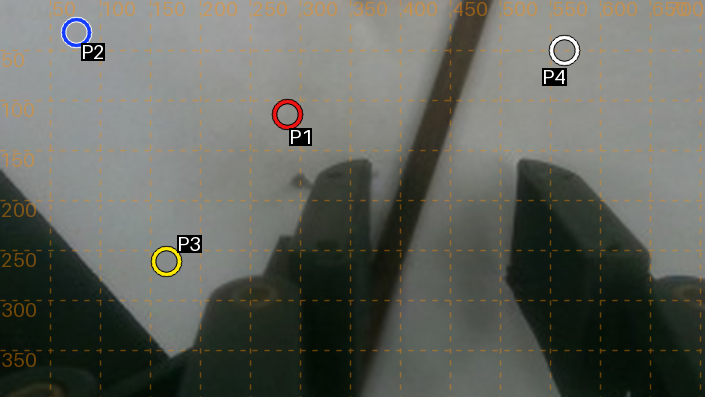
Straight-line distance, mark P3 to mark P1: 4 centimeters.
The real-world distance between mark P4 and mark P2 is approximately 10 centimeters.
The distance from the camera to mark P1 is 11 centimeters.
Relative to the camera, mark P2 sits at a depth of 11 centimeters.
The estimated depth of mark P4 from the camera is 11 centimeters.
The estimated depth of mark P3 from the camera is 12 centimeters.
